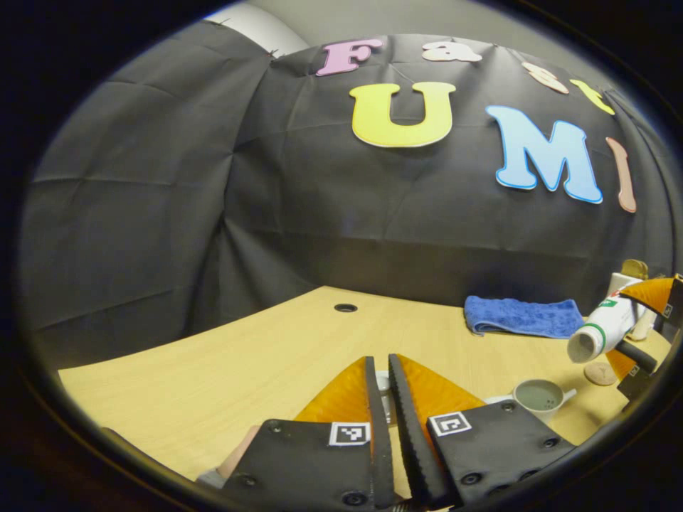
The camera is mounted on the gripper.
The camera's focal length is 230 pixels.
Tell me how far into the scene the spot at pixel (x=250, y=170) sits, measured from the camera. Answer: Depth: 727 millimeters.
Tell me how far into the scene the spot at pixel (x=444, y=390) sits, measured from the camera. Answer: Depth: 81 millimeters.
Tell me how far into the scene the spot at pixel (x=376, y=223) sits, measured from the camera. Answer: Depth: 625 millimeters.
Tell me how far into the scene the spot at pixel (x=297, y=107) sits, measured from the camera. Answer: Depth: 693 millimeters.
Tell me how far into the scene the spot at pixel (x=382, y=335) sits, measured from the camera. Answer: Depth: 410 millimeters.
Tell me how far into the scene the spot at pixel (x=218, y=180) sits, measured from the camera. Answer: Depth: 708 millimeters.
